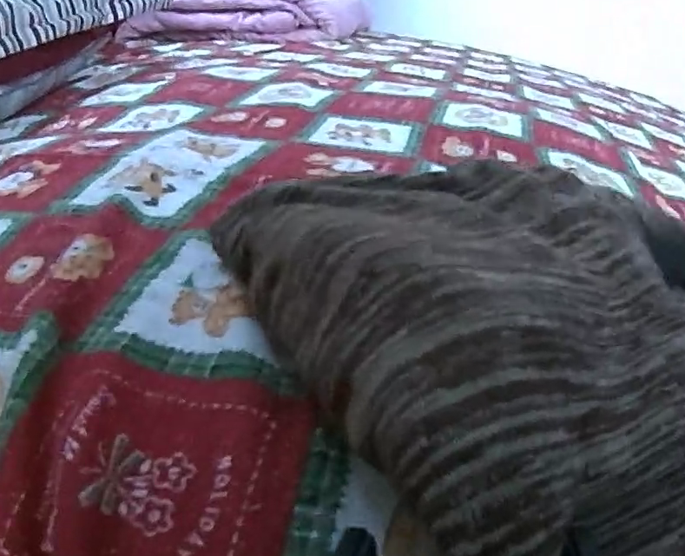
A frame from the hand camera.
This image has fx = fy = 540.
Q: how far between the spot at (67, 352) and the spot at (334, 284)
1: 0.097 m
2: 0.137 m
A: 1: 0.097 m
Q: How far is the spot at (137, 282) from where the picture was taken?
1: 0.209 m
2: 0.101 m
A: 1: 0.209 m
Q: Which is the more distant of the spot at (334, 284) and the spot at (60, 108)?
1: the spot at (60, 108)
2: the spot at (334, 284)
A: 1: the spot at (60, 108)
Q: I want to know how far the spot at (181, 377) is from the camera.
1: 0.308 m
2: 0.163 m
A: 2: 0.163 m
